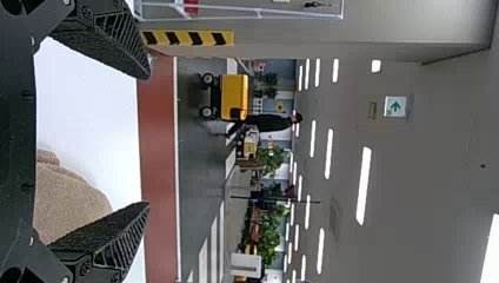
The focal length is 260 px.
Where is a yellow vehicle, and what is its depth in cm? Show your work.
Pixel: (227, 109)
Edges: (224, 119), (226, 74)
Apparent span = sqrt((226 - 224)^2 + (119 - 74)^2) = 45 px
Physical span: about 71.7 cm
Depth = focal length * physical span / apparent span = 260 * 71.7 / 45 = 414.3 cm
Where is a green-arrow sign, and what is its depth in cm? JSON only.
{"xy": [396, 106], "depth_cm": 284.5}
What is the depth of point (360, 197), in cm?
416.2
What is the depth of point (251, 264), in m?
7.317
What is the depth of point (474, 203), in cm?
192.8
